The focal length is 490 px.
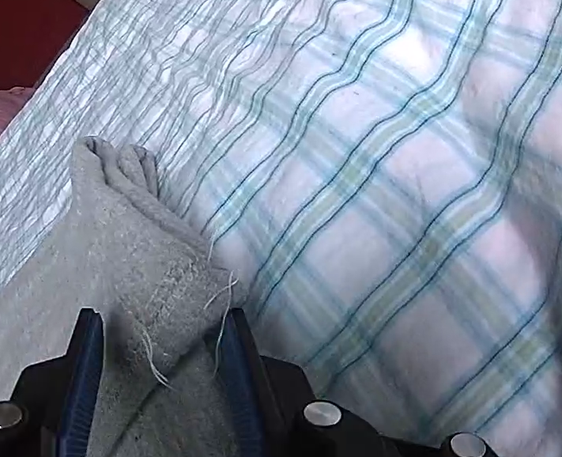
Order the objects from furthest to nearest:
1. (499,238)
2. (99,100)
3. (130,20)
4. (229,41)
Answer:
(130,20) > (99,100) > (229,41) > (499,238)

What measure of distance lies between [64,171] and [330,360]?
15.63 inches

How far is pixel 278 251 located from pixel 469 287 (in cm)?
6.1

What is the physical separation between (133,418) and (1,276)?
1.183 ft

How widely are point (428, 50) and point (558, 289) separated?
0.277ft

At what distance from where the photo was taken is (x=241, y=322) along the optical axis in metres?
0.11

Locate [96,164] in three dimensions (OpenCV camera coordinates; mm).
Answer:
(-92, -32, 230)

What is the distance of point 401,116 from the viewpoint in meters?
0.14

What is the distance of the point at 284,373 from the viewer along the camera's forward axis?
9.7 cm

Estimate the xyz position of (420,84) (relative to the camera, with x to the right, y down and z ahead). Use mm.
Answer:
(44, -42, 139)

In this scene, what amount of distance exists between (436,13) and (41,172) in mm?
485

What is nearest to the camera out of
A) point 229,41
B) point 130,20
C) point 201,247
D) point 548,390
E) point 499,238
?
point 548,390

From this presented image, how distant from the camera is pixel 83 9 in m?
3.11

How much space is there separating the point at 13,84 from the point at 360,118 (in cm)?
365.7

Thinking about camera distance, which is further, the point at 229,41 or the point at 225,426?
the point at 229,41

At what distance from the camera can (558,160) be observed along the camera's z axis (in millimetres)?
101

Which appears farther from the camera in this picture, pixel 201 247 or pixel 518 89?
pixel 201 247

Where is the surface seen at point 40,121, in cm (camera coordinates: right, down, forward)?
(-33.4, -15.2, 61.5)

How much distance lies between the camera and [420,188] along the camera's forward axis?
12.6 cm

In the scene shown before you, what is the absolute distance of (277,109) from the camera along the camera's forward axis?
0.590ft

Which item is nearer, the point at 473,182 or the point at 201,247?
the point at 473,182

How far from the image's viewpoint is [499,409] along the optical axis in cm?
9.0

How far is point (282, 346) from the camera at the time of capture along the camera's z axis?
131 mm
